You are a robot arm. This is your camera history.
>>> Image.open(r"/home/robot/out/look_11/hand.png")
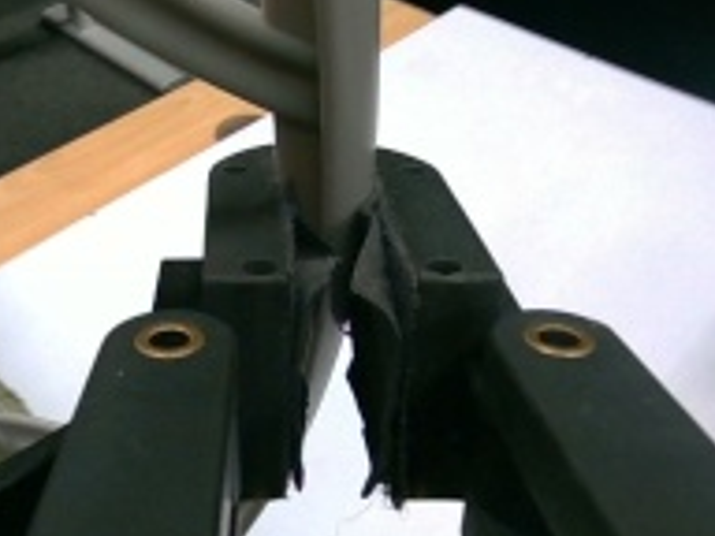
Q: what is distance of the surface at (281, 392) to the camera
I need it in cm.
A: The depth is 8.5 cm.
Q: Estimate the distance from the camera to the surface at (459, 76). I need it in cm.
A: Depth: 65.1 cm.
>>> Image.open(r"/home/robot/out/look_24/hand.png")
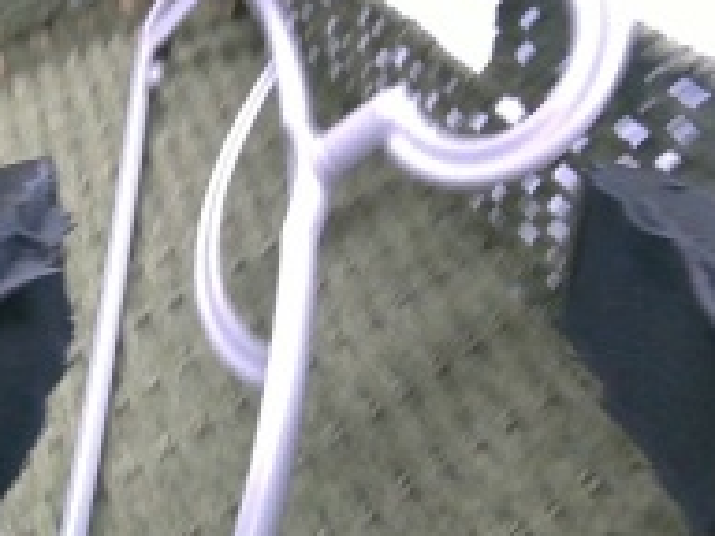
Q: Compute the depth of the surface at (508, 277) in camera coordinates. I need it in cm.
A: The surface at (508, 277) sits about 27.4 cm away.
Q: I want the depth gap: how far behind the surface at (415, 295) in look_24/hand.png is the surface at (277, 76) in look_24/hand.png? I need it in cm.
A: Just about 5.9 cm.
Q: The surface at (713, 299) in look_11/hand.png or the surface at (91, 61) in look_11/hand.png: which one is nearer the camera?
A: The surface at (713, 299) in look_11/hand.png is nearer the lens.
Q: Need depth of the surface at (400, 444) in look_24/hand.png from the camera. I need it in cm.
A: Close to 24.2 cm.
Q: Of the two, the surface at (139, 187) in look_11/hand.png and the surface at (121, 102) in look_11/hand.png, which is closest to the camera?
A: It's the surface at (139, 187) in look_11/hand.png.
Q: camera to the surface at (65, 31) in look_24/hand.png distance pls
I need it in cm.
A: Roughly 38.2 cm from the viewpoint.
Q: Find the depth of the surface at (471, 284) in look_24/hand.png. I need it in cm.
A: Estimated at 27.3 cm.
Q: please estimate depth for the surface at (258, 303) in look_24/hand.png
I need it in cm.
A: It's about 27.7 cm away.
